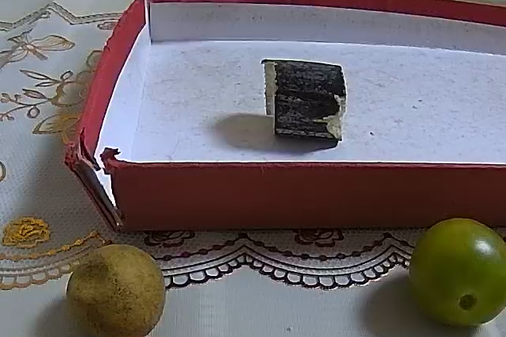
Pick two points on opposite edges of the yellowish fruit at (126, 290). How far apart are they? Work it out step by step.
Physical size ≈ 2.8 cm
Edge pixels: (67, 303), (164, 283)
Size in pixels = √((164 − 67)² + (303 − 283)²) = 99 px
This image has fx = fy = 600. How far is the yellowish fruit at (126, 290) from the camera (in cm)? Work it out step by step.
Distance from the camera = focal length × physical size ÷ size in pixels = 600 × 2.8 ÷ 99 = 17.0 cm
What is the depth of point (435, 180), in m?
0.19
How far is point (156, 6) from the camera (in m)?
0.34
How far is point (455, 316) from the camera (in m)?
0.17
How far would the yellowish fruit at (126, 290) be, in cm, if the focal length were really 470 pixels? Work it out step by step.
Distance from the camera = focal length × physical size ÷ size in pixels = 470 × 2.8 ÷ 99 = 13.3 cm
